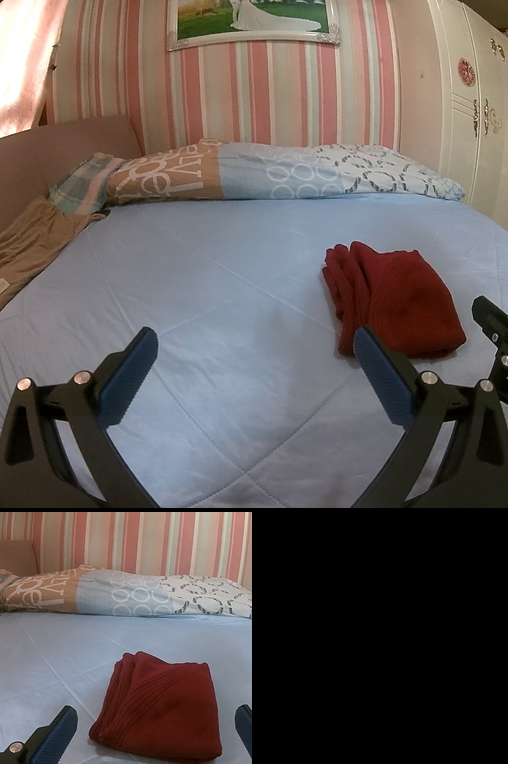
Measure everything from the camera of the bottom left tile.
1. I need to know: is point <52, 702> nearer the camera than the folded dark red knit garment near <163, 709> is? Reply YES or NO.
NO.
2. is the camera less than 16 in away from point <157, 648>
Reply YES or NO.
NO.
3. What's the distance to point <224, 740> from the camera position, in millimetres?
290 mm from the camera.
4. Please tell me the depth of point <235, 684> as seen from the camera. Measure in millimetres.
451 mm, roughly.
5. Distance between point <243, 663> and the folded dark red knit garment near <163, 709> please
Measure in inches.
About 15.5 in, straight-line.
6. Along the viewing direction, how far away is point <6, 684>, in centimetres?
The camera is 44.6 cm from point <6, 684>.
